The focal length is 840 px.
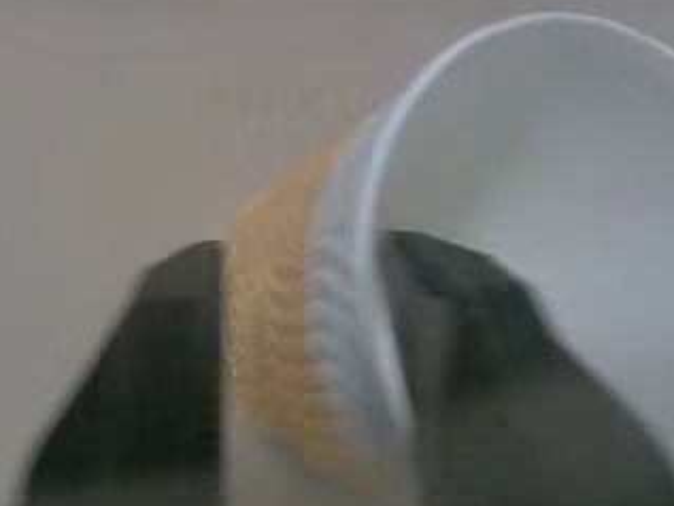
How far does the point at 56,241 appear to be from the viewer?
0.17 metres

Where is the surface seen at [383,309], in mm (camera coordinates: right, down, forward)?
(5, 6, 90)

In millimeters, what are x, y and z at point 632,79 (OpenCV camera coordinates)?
(39, -24, 117)

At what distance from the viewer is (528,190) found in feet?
0.47

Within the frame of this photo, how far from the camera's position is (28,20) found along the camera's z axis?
6.63 inches

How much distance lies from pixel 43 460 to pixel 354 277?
0.136 feet

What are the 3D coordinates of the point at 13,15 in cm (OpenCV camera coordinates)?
(-6.8, -5.0, 16.7)

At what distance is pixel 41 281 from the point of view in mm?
165

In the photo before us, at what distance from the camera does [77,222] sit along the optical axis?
170 millimetres

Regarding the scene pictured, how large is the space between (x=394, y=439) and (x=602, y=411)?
0.02 m

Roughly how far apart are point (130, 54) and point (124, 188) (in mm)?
31

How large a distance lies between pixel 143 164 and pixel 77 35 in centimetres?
3.2

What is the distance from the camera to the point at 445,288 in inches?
3.29

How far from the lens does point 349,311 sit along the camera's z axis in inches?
3.79

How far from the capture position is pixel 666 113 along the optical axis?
0.401ft

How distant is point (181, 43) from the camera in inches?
7.33
